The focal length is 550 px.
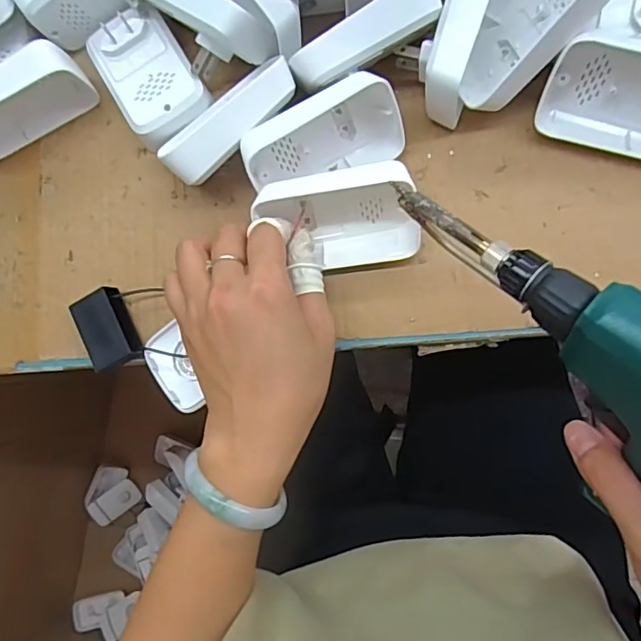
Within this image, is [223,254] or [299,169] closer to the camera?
[223,254]

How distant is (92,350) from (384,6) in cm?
27.1

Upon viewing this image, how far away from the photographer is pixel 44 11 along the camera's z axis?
0.35 metres

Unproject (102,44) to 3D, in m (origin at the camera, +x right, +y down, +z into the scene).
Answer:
(-0.143, -0.181, 0.359)

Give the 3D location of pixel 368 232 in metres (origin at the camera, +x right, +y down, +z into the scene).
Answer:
(0.030, -0.055, 0.346)

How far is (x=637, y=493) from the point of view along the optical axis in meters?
0.24

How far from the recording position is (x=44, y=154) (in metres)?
0.39

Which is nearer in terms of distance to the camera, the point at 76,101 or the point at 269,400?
the point at 269,400

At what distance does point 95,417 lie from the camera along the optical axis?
3.648ft

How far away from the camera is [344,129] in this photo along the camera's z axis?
0.35 m

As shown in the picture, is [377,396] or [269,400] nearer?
[269,400]

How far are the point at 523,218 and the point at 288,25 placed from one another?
0.18m

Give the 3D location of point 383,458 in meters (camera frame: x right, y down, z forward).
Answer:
(0.065, 0.143, 0.567)

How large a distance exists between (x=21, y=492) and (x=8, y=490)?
2.9cm

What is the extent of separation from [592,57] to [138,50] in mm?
281

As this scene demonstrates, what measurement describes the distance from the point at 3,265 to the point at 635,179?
41.9 centimetres

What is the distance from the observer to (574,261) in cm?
33.3

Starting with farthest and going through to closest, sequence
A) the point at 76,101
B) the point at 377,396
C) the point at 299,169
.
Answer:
1. the point at 377,396
2. the point at 76,101
3. the point at 299,169

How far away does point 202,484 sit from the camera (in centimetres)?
29.4

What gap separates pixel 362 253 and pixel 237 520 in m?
0.17

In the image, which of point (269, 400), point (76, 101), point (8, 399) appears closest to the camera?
point (269, 400)

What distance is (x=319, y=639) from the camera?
286 mm

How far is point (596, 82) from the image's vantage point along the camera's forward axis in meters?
0.33
